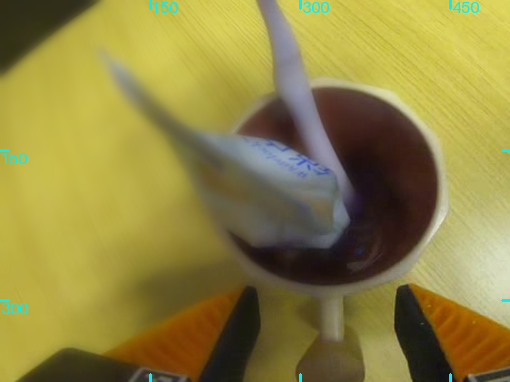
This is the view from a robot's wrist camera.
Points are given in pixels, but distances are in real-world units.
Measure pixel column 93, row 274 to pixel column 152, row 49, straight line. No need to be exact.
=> approximately 21 cm
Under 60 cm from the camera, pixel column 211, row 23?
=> yes
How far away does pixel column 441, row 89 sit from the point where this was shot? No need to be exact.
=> approximately 21 cm
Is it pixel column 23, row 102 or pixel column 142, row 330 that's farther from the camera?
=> pixel column 23, row 102
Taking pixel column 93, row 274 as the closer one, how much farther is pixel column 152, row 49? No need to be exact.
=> approximately 4 cm
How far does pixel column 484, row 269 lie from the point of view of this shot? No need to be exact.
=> approximately 18 cm
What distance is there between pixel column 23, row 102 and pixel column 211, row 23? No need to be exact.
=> approximately 21 cm
